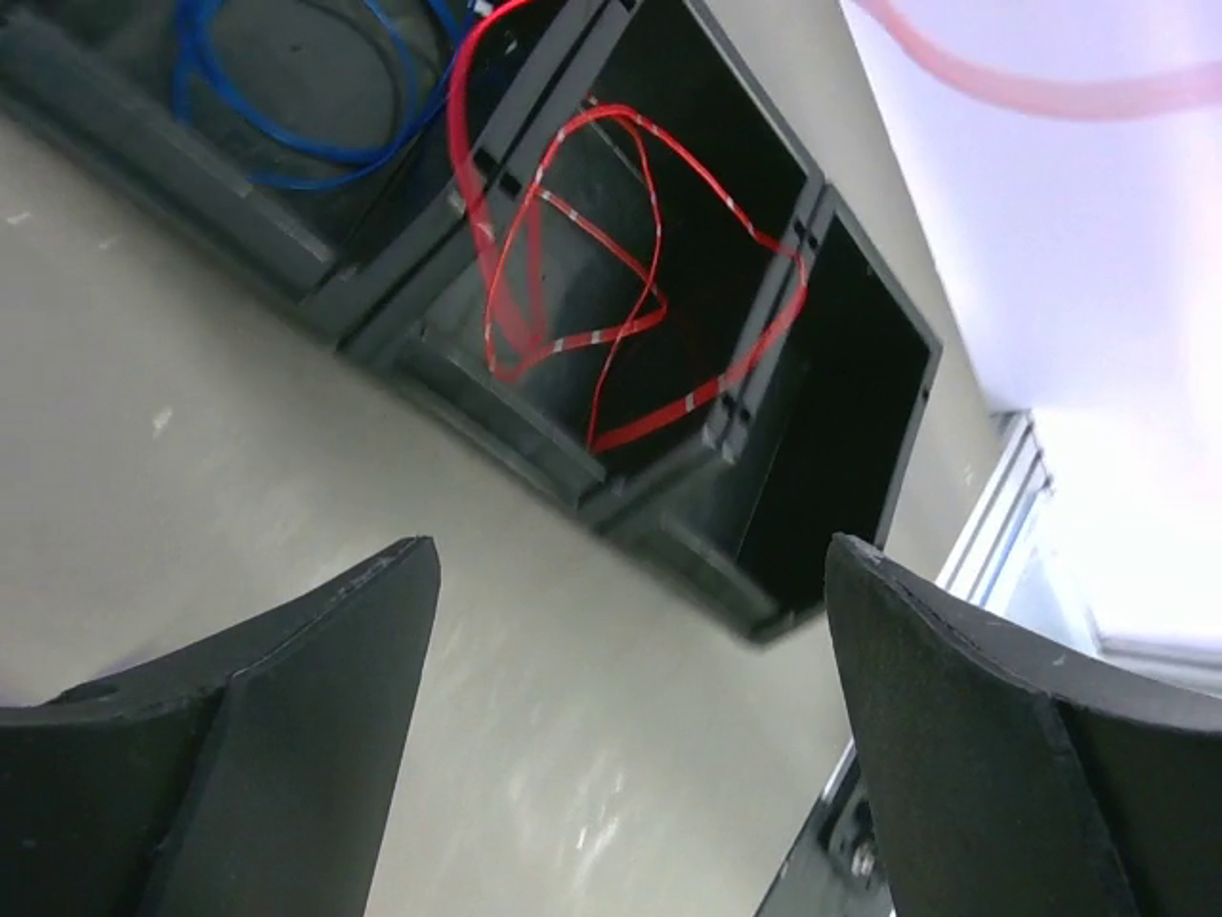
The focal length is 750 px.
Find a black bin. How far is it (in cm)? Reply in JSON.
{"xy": [739, 539], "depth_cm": 39.7}
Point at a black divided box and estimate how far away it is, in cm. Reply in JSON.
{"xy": [86, 65], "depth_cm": 18.4}
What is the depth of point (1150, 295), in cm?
52.9
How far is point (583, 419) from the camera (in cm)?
33.3
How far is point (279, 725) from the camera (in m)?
0.084
